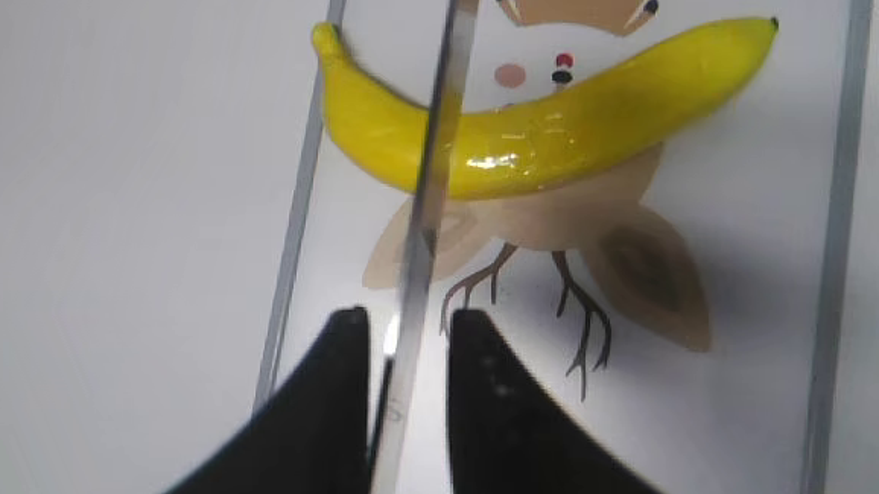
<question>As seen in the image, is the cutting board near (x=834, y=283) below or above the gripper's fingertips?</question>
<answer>The cutting board near (x=834, y=283) appears above the gripper's fingertips in the image.</answer>
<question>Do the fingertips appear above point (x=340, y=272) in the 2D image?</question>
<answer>No.</answer>
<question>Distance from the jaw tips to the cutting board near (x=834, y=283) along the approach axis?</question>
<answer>I'd say 15.1 cm.</answer>
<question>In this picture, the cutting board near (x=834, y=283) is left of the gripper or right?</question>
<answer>Right!</answer>
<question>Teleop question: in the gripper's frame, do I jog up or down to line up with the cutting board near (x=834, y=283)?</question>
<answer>You'd move down.</answer>
